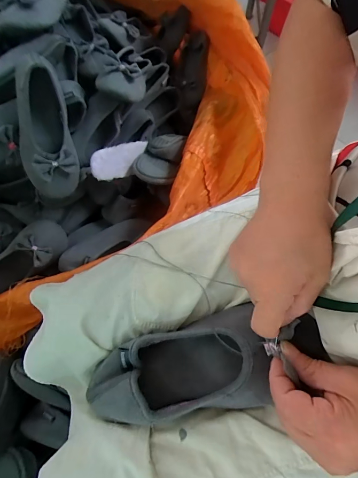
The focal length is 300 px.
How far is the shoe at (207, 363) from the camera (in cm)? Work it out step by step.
Opposite edges: (90, 408), (318, 333)
Physical size parallel to the image plane ≈ 24.2 cm
Size in pixels = √((318 − 90)² + (408 − 333)²) = 240 px
Distance = focal length × physical size ÷ size in pixels = 300 × 24.2 ÷ 240 = 30.2 cm
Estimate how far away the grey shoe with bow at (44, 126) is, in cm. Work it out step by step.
Opposite edges: (26, 55), (58, 199)
Physical size parallel to the image plane ≈ 27.3 cm
Size in pixels = √((58 − 26)² + (199 − 55)²) = 148 px
Distance = focal length × physical size ÷ size in pixels = 300 × 27.3 ÷ 148 = 55.3 cm
